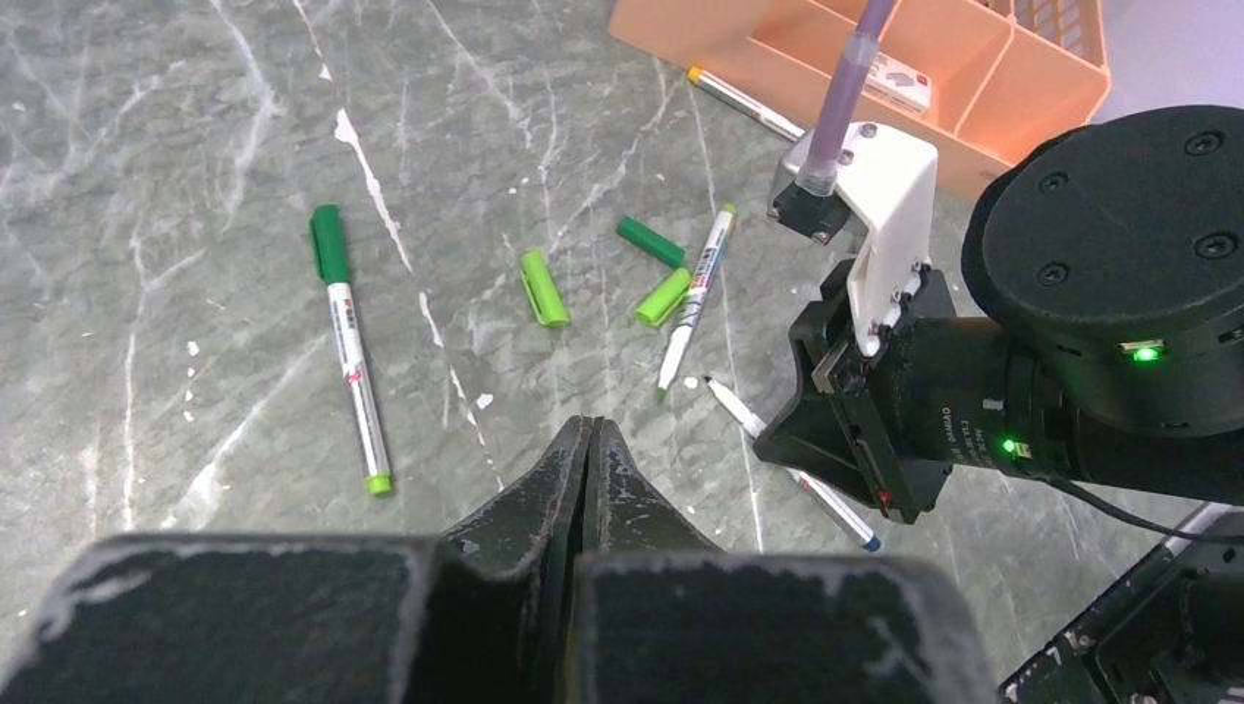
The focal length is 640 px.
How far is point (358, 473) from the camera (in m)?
0.282
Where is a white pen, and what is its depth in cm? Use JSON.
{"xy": [853, 528], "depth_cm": 35.0}
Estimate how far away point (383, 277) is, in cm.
31.4
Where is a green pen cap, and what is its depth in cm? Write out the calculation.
Position in the image: (537, 279)
Edge pixels: (524, 253), (556, 326)
Size in pixels = sqrt((556 - 524)^2 + (326 - 253)^2) = 80 px
Physical size ≈ 4.3 cm
Distance = focal length * physical size / size in pixels = 640 * 4.3 / 80 = 34.4 cm
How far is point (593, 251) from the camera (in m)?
0.358
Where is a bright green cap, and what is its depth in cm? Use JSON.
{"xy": [377, 483], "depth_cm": 27.5}
